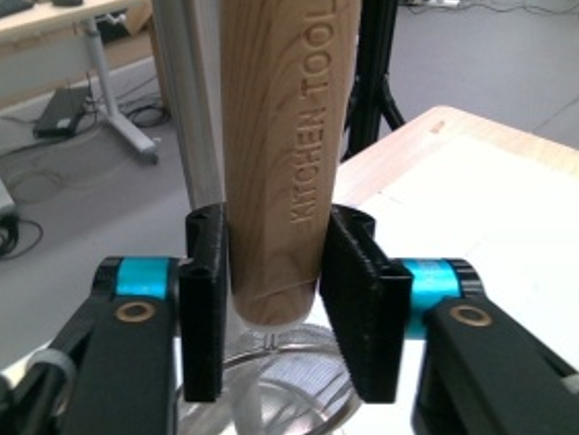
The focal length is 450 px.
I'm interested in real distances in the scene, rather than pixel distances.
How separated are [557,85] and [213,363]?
8.595 feet

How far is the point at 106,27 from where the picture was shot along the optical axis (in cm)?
226.4

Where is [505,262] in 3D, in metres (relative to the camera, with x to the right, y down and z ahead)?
(0.227, 0.048, 0.504)

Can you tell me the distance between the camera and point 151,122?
1995 mm

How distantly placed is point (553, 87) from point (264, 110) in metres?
2.579

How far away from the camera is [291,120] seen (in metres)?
0.082

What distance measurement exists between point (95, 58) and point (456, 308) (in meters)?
1.975

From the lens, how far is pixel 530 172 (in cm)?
63.1

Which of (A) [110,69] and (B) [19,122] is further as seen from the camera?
(A) [110,69]

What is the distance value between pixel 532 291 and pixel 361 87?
3.783 ft

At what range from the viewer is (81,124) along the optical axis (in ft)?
6.511

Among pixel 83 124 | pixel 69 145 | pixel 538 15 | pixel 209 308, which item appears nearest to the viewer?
pixel 209 308

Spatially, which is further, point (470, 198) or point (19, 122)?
point (19, 122)

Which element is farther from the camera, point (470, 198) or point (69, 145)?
point (69, 145)

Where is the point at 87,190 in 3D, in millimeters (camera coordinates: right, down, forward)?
(-768, -102, 1621)

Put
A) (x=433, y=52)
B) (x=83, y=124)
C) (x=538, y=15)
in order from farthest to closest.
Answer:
(x=538, y=15)
(x=433, y=52)
(x=83, y=124)

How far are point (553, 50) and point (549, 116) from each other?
765 millimetres

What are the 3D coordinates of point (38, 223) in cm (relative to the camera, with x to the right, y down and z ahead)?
(-88.5, 2.2, 147.7)

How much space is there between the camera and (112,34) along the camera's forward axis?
231.0 cm

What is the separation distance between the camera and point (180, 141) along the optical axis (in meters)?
0.149

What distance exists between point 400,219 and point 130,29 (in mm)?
1540

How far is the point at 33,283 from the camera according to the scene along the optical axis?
1277 mm

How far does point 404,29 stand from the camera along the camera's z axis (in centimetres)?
288.0
